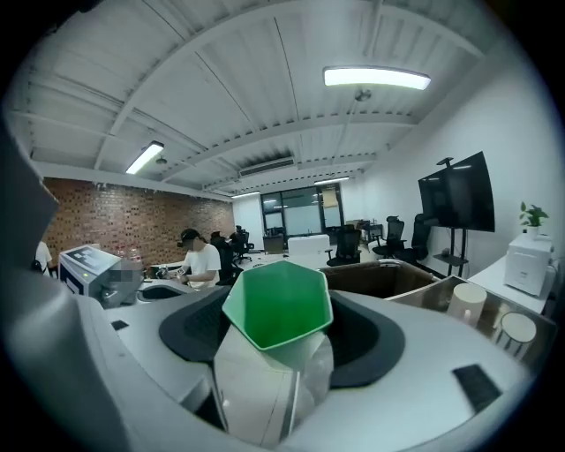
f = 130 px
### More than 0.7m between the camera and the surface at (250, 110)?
Yep.

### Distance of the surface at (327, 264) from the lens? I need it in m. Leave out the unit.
2.24

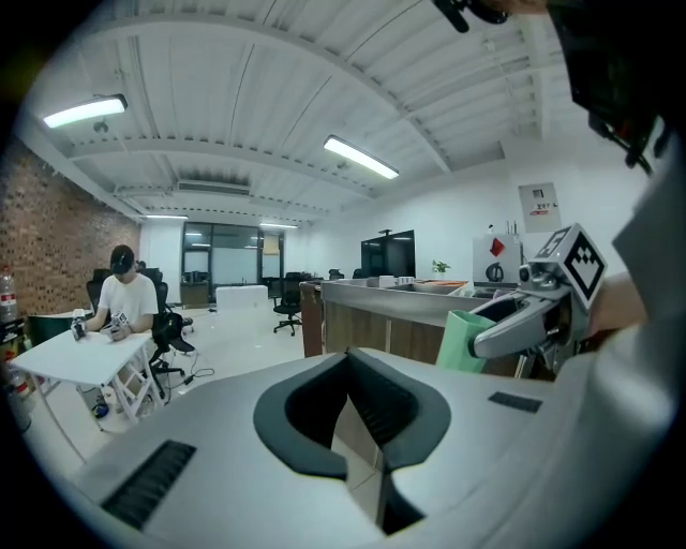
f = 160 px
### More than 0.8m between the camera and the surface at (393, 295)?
Nope.

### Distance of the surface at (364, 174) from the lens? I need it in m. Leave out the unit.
2.74

